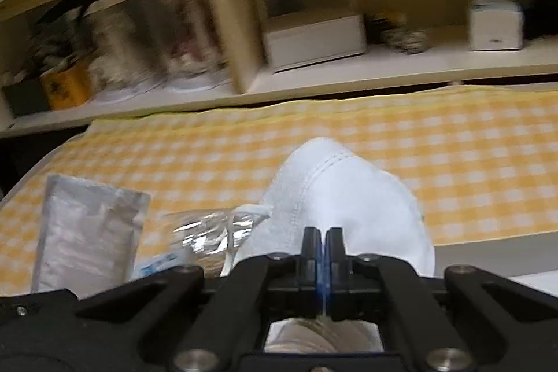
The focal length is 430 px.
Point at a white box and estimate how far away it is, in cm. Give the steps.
Pixel: (305, 37)
Edges: (265, 46), (362, 26)
Size in pixels = √((362 − 265)² + (46 − 26)²) = 99 px
Real size ≈ 17.7 cm
Distance from the camera = focal length × real size ÷ size in pixels = 430 × 17.7 ÷ 99 = 76.9 cm
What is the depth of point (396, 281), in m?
0.086
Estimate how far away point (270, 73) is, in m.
0.781
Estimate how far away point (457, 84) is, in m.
0.655
